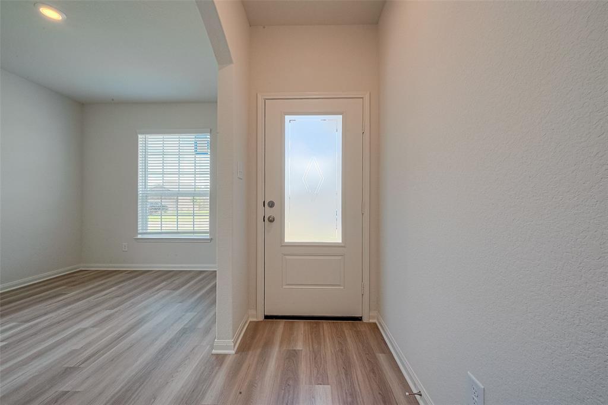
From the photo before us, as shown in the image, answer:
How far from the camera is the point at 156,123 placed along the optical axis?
4105 mm

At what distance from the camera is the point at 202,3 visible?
1.45 metres

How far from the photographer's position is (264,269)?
7.55 feet

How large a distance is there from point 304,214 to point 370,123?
3.36 ft

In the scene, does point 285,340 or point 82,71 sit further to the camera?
point 82,71

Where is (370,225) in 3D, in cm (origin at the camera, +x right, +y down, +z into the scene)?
(61, 21, 229)

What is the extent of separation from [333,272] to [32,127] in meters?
4.45

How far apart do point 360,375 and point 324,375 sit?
0.72 feet

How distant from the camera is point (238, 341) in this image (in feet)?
6.19

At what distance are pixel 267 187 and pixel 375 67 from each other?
1491 millimetres

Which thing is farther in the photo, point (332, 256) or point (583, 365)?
point (332, 256)

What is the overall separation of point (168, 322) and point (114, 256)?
269cm

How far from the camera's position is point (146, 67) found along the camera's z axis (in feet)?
10.0

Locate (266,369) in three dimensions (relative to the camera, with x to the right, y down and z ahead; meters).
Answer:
(-0.23, 1.05, 1.57)

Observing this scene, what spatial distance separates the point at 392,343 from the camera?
1.77 metres

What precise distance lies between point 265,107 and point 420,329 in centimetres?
208

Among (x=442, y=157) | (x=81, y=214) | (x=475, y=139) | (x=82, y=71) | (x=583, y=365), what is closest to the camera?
(x=583, y=365)

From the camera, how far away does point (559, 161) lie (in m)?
0.58

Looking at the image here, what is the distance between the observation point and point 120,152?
4113 millimetres

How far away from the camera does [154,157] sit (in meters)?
4.12

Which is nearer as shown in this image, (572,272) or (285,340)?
(572,272)

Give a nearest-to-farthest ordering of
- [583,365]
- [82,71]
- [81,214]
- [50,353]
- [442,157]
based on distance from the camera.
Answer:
[583,365] < [442,157] < [50,353] < [82,71] < [81,214]

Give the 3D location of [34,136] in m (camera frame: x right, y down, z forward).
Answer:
(-3.70, -0.91, 3.42)
